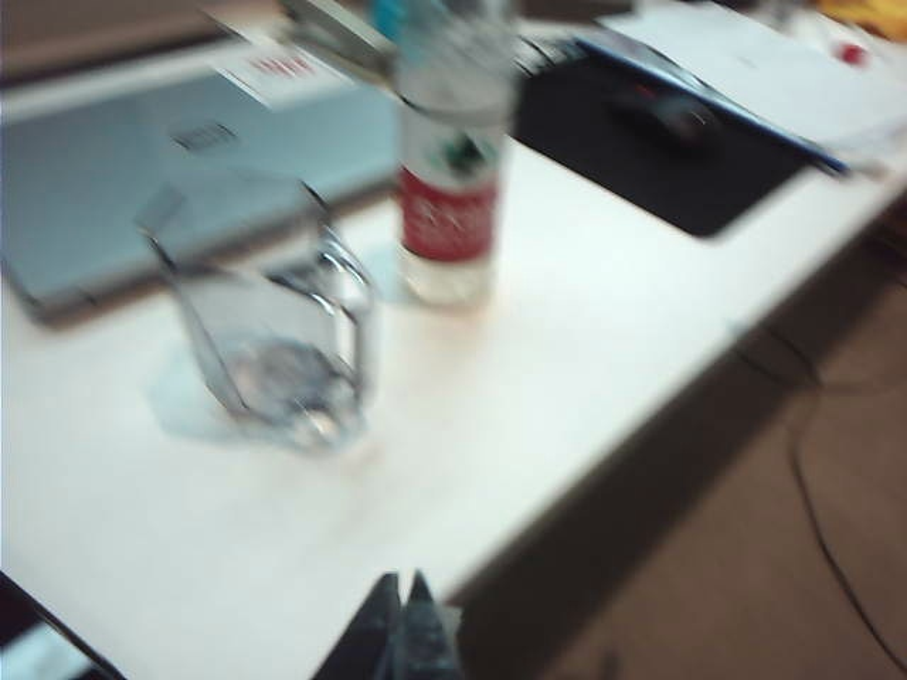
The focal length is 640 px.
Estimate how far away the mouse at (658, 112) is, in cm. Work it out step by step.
Physical span: about 10.0 cm
Edge pixels: (620, 95), (718, 139)
Span in pixels = sqrt((718 - 620)^2 + (139 - 95)^2) = 107 px
Distance = focal length * physical span / span in pixels = 640 * 10.0 / 107 = 59.8 cm
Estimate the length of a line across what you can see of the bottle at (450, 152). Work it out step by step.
Physical span: about 5.2 cm
Edge pixels: (401, 152), (500, 152)
Span in pixels = 500 - 401 = 99 px
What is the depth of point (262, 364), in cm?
30.0
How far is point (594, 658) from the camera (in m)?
0.970
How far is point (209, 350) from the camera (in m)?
0.299
